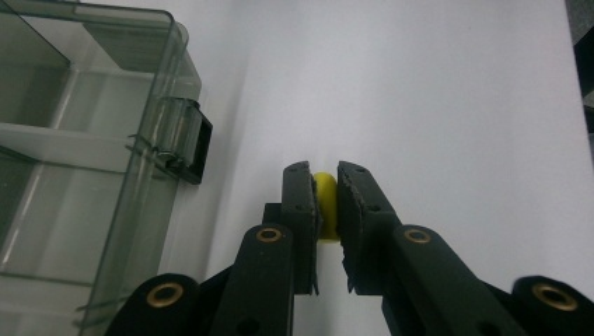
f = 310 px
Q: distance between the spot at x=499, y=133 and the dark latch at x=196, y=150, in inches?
5.4 in

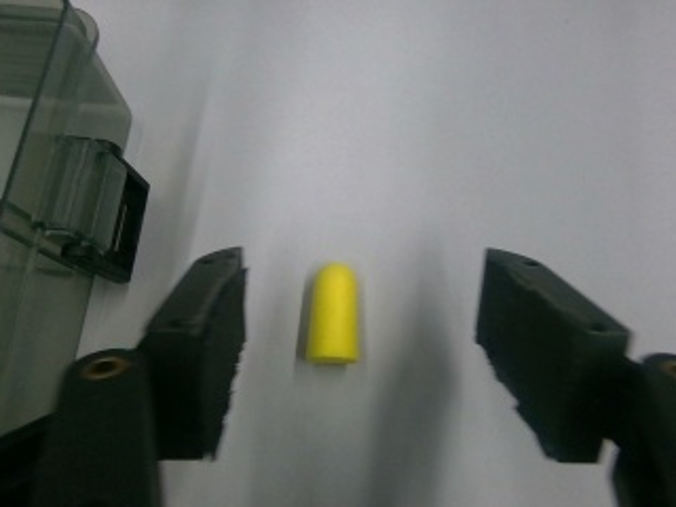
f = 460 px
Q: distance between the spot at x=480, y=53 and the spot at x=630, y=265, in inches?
3.1 in

